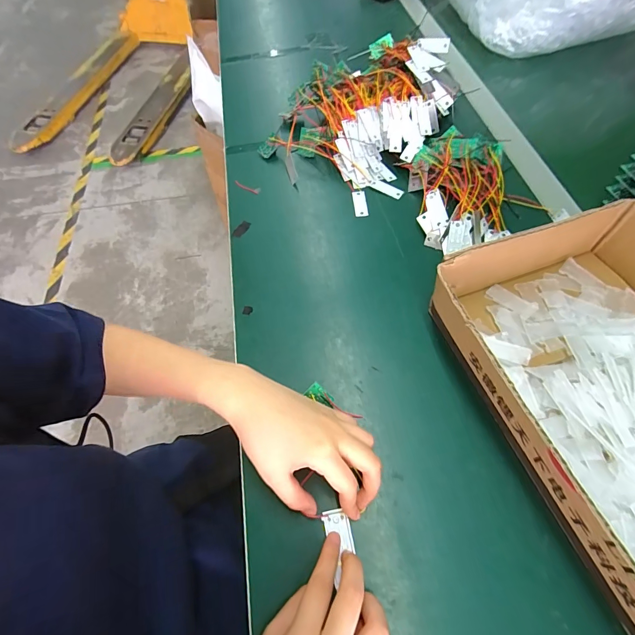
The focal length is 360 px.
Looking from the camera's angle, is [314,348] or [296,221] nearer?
[314,348]

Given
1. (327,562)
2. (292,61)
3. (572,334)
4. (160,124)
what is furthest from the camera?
(160,124)

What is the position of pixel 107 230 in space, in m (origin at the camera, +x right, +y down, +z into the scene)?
(-0.911, -0.379, 1.577)

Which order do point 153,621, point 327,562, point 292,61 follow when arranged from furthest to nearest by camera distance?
point 292,61, point 153,621, point 327,562

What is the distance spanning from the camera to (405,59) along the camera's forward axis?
52.3 cm

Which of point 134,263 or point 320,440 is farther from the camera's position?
point 134,263

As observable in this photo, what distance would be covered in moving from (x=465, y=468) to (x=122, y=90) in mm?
2772

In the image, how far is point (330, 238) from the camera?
0.451 meters

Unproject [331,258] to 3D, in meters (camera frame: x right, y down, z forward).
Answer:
(0.016, -0.070, 0.434)

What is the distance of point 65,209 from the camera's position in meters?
1.676

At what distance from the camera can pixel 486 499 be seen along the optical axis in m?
0.297

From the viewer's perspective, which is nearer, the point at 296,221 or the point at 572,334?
the point at 572,334

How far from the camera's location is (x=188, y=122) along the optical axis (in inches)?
76.98

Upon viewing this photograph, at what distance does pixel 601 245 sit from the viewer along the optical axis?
393 mm

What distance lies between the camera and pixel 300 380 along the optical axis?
1.184 feet

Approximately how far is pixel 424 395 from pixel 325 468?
127mm

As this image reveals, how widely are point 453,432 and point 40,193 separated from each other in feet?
7.142

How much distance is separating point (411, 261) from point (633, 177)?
10.56 inches

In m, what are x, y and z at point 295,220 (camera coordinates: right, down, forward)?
(-0.029, -0.126, 0.473)

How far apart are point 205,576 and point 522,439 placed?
0.338 metres

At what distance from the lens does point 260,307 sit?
1.338 ft

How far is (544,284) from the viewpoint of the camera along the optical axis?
1.256 feet

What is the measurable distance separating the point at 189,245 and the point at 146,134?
2.743 feet
